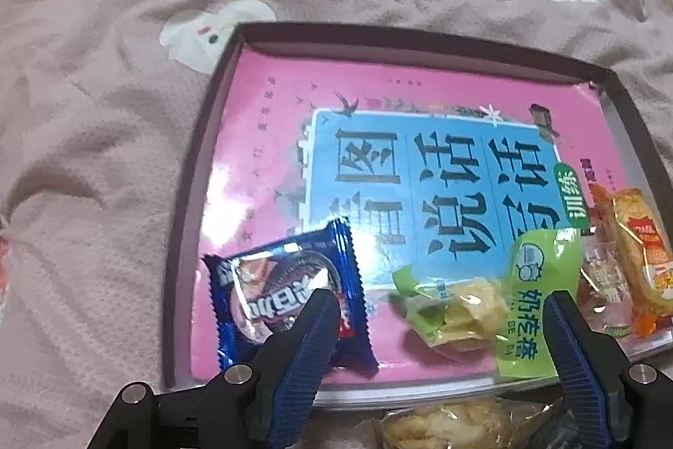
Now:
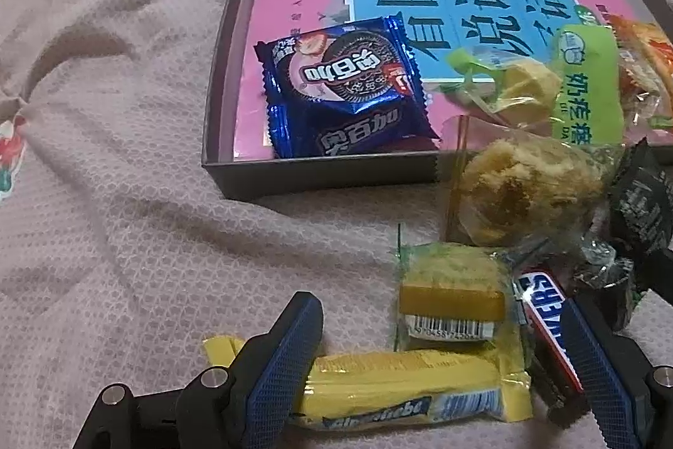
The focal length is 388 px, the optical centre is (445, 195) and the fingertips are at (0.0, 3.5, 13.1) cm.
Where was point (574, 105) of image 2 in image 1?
[523, 320]
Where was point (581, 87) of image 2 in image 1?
[534, 303]
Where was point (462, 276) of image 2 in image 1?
out of view
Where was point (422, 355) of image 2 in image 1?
out of view
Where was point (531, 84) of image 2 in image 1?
[473, 322]
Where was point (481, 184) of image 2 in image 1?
[398, 447]
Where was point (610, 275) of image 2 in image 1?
out of view
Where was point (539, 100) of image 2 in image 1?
[480, 335]
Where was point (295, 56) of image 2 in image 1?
[237, 285]
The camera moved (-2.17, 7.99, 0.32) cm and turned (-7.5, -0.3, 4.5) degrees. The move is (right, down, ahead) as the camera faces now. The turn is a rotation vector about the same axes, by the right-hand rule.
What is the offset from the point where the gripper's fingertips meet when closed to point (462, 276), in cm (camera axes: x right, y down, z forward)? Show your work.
In image 1: out of view, so can't triangulate
Depth by eye ≈ 12.5 cm
Right of the camera = (x - centre x) * depth / focal length = (462 - 445) * 12.5 / 388 = 0.5 cm
Down from the camera = (y - centre y) * depth / focal length = (276 - 195) * 12.5 / 388 = 2.6 cm
From the fingertips = (right, down, depth) - fingertips = (0.5, 2.6, 12.5) - (0.0, 3.5, 13.1) = (0.5, -0.9, -0.6) cm
Between the fingers? yes
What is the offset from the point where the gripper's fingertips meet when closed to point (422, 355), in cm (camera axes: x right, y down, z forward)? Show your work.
In image 1: out of view, so can't triangulate
Depth by eye ≈ 11.9 cm
Right of the camera ≈ -0.7 cm
Down from the camera ≈ 5.2 cm
From the fingertips = (right, down, depth) - fingertips = (-0.7, 5.2, 11.9) - (0.0, 3.5, 13.1) = (-0.7, 1.7, -1.2) cm
Between the fingers? maybe
